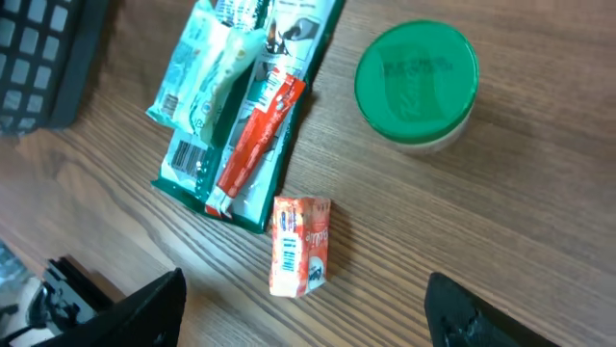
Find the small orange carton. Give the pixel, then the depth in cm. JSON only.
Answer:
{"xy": [300, 244], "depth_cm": 22.5}

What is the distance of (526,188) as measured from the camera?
0.22 m

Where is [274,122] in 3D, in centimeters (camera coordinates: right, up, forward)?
(-2.6, 4.4, 27.4)

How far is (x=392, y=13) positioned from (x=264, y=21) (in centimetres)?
12.0

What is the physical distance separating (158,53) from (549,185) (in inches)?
15.90

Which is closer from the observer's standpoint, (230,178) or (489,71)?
(489,71)

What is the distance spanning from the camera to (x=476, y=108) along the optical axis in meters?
0.23

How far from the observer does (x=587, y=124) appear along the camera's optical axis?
20.4cm

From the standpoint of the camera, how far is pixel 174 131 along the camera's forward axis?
33.0 cm

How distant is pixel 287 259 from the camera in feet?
0.75

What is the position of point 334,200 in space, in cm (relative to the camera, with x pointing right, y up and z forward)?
(2.6, -2.4, 27.2)

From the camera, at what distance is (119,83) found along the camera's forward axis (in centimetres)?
39.2

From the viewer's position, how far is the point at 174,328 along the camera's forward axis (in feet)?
0.29

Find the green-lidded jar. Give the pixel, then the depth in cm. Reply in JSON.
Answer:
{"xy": [415, 82], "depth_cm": 16.8}

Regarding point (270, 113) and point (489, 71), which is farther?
point (270, 113)

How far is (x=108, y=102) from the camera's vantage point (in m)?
0.40

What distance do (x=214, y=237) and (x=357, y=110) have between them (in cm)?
19.1

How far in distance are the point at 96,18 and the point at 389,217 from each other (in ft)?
1.43

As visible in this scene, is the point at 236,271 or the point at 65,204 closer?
the point at 236,271
